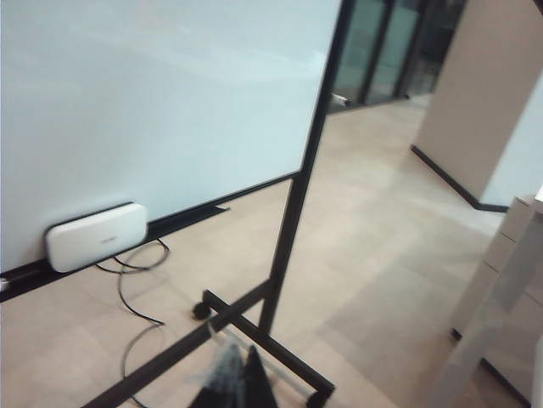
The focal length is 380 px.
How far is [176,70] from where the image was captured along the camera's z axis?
522 mm

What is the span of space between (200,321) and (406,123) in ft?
12.80

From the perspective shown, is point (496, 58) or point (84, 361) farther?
point (496, 58)

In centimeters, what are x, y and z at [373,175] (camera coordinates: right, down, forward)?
(70.8, -22.0, 287.4)

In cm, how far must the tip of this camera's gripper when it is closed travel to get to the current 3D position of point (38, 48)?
41.3

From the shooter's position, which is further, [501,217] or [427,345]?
[501,217]

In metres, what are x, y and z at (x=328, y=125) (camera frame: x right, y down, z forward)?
(0.507, -0.809, 3.913)

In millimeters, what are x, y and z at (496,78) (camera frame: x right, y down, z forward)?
(1454, -843, 2582)

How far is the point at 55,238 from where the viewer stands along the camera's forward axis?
0.46 meters

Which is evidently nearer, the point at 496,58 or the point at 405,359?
the point at 405,359

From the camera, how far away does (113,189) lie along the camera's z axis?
519mm

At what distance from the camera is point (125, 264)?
152.8 cm

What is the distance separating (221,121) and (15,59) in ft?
1.00

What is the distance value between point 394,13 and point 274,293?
13.517ft

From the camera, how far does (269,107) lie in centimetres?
71.8

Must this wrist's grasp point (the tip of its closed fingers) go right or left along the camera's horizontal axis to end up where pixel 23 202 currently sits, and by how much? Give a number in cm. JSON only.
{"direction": "left", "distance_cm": 27.6}

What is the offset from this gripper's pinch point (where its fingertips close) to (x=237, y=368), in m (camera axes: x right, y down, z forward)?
(0.000, 0.000, -0.006)

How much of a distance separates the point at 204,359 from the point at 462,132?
2.54m

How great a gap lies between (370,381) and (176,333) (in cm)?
64.9

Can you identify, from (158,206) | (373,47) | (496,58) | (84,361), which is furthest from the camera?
(373,47)

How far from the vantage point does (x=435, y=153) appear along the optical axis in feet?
10.53

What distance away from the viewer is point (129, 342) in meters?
1.21

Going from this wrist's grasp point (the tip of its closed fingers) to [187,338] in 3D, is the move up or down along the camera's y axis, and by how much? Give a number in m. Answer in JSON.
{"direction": "down", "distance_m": 0.258}

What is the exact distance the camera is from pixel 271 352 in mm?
1174

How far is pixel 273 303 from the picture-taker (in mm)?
1136

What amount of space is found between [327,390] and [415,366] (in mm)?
415

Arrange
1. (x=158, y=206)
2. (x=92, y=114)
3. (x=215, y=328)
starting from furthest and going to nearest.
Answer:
(x=215, y=328)
(x=158, y=206)
(x=92, y=114)
